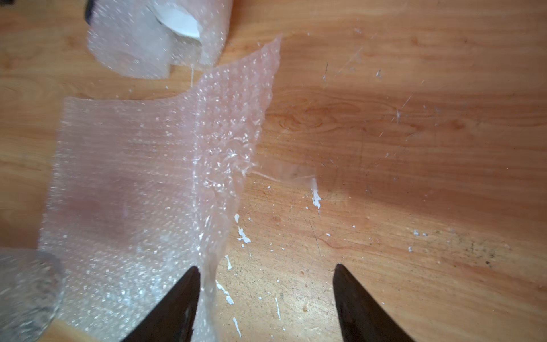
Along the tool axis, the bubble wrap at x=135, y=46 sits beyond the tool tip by 19 cm.
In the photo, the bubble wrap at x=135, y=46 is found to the left of the gripper.
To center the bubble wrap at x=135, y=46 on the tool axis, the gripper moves 15 cm left and 10 cm up.
